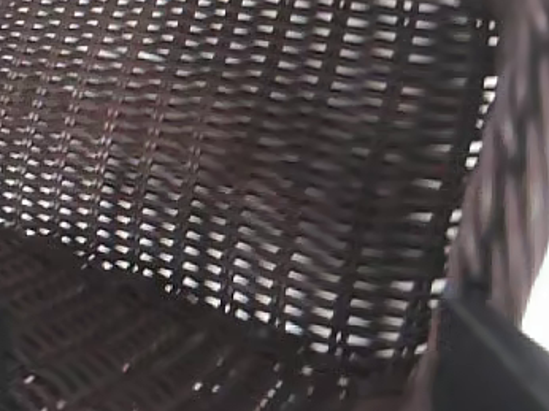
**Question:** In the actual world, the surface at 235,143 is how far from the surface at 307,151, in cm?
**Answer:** Looks like 2.9 cm.

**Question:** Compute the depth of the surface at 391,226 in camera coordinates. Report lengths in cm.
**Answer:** That's 28.0 cm.

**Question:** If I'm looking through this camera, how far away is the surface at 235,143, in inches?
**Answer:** That's 12.0 in.

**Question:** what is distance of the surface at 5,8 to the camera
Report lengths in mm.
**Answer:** It's about 360 mm away.

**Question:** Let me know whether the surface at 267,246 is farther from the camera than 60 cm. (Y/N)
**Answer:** N

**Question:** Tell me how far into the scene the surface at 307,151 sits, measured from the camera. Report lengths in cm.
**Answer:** About 29.5 cm from the camera.

